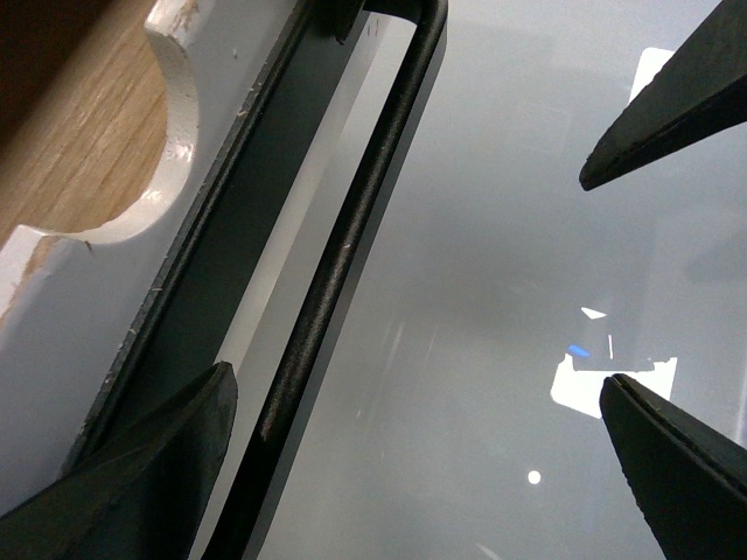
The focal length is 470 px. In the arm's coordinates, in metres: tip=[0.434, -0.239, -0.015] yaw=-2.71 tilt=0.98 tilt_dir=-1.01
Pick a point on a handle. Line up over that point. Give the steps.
Handle: at (339, 268)
Spot straight below the gripper: (441, 455)
Error right in the picture ≈ -0.013 m
Error up in the picture ≈ 0.019 m
Picture right, in the arm's axes = (cos(yaw), sin(yaw)) = (cos(-2.71), sin(-2.71)) = (-0.908, -0.418)
Picture up, in the arm's axes = (-sin(yaw), cos(yaw)) = (0.418, -0.908)
Move = error right × picture right + error up × picture up = -0.013 × (-0.908, -0.418) + 0.019 × (0.418, -0.908) = (0.020, -0.012) m
Goal = tip + move = (0.434, -0.239) + (0.020, -0.012) = (0.454, -0.251) m
Length of the move = √(0.020² + (-0.012)²) = 0.023 m
Already lined up (within 0.02 m)? 0.023 ≥ 0.02, so no
